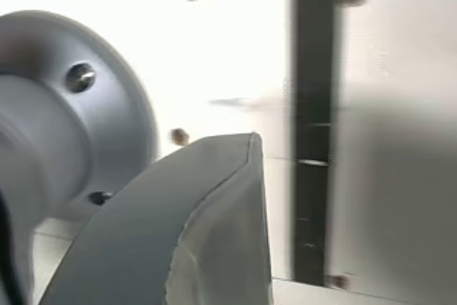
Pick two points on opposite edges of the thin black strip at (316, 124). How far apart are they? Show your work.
Physical size ~ 1.7 cm
Edge pixels: (293, 124), (332, 124)
Size in the image = 332 - 293 = 39 px
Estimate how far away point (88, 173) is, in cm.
25.3
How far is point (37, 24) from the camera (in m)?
0.236
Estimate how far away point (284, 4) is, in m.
0.212
